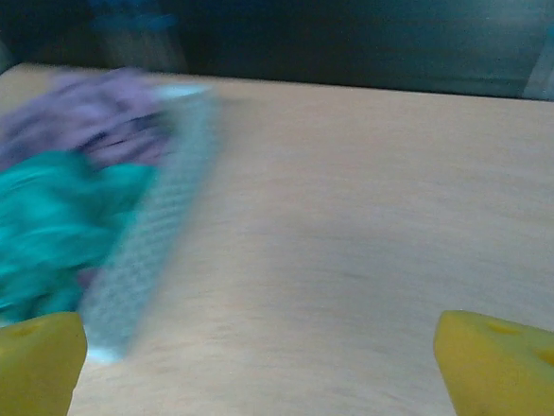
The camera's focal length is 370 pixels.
Q1. If this image were displayed mirrored, would the part of the perforated basket @ [113, 304] show up on the right or left half?
(A) right
(B) left
A1. A

Q2. If you push the teal cloth @ [46, 219] toward the centre of the photo, on which side of it are you, left or right?
(A) right
(B) left
A2. B

